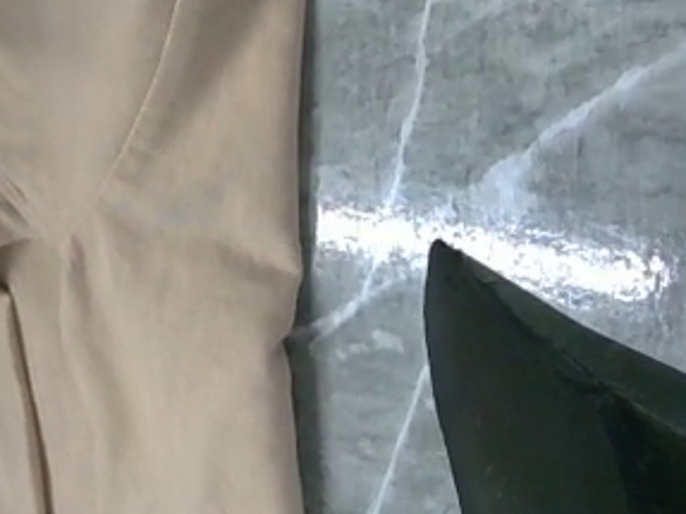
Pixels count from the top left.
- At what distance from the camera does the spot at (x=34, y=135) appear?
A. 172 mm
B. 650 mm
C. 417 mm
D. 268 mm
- D
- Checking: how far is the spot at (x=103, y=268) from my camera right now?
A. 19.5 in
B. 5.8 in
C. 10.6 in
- C
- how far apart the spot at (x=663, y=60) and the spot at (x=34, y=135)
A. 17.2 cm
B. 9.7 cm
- A
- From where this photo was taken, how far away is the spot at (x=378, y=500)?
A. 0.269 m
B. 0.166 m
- A
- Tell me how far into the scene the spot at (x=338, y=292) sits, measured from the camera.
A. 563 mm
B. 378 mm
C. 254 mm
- C
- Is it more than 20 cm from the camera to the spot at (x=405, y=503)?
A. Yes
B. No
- A
